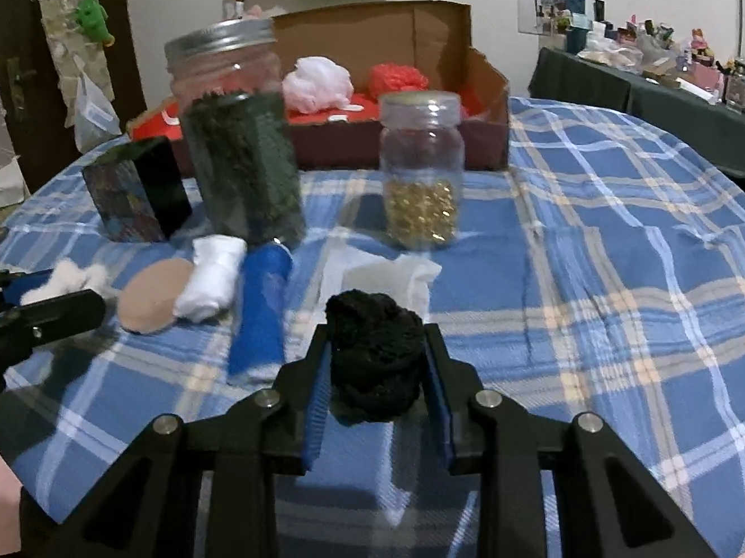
1. Tell me the width of the black knitted ball in the real world. Measure in mm. Number only.
29
2. What's the range from the camera to the blue rolled cloth located at (259,318)? Measure in mm. Number only.
136
3. As seen in the photo, which lies farther from the camera: the tall dark-filled jar or the black knitted ball?
tall dark-filled jar
4. I'm trying to figure out if the patterned tin or the white rolled cloth located at (211,284) is closer to the camera. Which?
white rolled cloth
5. Depth of the pale folded cloth located at (380,278) from the viewer? Measure in mm. Number only.
161
